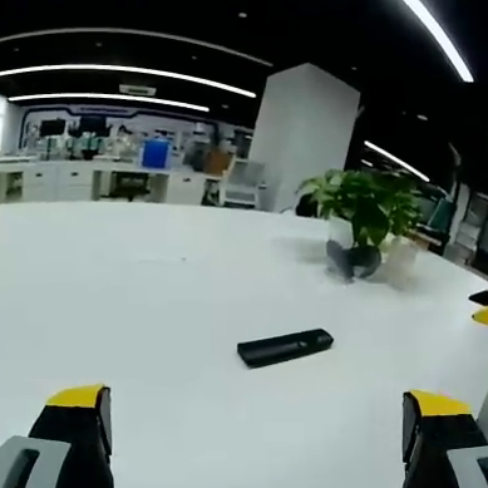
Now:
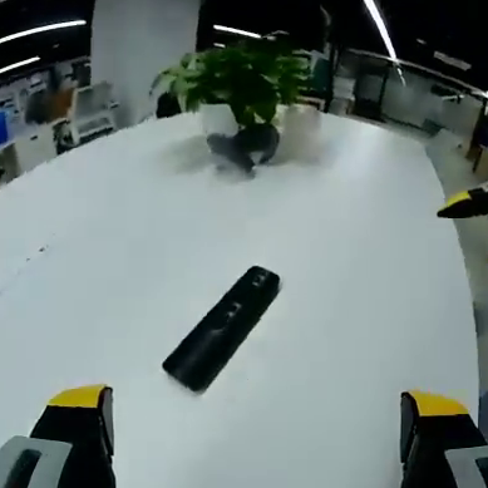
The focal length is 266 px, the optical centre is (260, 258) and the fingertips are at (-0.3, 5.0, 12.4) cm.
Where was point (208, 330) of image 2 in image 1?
[277, 345]
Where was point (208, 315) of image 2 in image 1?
[279, 337]
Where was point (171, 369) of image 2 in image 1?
[241, 348]
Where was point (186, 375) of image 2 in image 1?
[249, 355]
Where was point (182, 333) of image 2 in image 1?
[258, 340]
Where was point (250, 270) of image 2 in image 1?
[317, 329]
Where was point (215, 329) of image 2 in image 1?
[281, 346]
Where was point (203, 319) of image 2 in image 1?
[275, 337]
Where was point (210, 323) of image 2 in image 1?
[278, 341]
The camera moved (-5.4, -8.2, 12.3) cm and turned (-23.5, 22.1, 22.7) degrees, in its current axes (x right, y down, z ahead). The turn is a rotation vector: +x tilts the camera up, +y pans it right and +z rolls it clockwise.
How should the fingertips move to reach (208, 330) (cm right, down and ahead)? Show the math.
Same point in image 1: (277, 345)
Lens distortion: small
Corrected for the turn = (277, 345) rotated by (23.5, -22.1, -22.7) degrees = (185, 243)
Parallax in y = 243 − 330 = -87 px
Pixels from centre = 243 − 258 = -15 px
Depth = (focal length × move down − pixels from centre × move ahead) ÷ parallax = (266 × (-8.2) − (-15) × 12.3) ÷ (-87) = (-2181.2 − (-184.5)) ÷ (-87) = -1996.7 ÷ (-87) = 23.0 cm
Right of the camera ≈ -4.7 cm
Down from the camera ≈ 6.5 cm
Offset = (right, down, depth) − fingertips = (-4.7, 6.5, 23.0) − (-0.3, 5.0, 12.4) = (-4.4, 1.5, 10.6) cm
Between the fingers? no
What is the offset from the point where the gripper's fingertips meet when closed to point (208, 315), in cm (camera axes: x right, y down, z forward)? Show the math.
Same point in image 1: (279, 337)
Lens distortion: small
Corrected for the turn = (279, 337) rotated by (23.5, -22.1, -22.7) degrees = (184, 235)
Parallax in y = 235 − 315 = -80 px
Pixels from centre = 235 − 258 = -23 px
Depth = (focal length × move down − pixels from centre × move ahead) ÷ parallax = (266 × (-8.2) − (-23) × 12.3) ÷ (-80) = (-2181.2 − (-282.9)) ÷ (-80) = -1898.3 ÷ (-80) = 23.7 cm
Right of the camera ≈ -4.8 cm
Down from the camera ≈ 5.3 cm
Offset = (right, down, depth) − fingertips = (-4.8, 5.3, 23.7) − (-0.3, 5.0, 12.4) = (-4.5, 0.3, 11.3) cm
Between the fingers? no
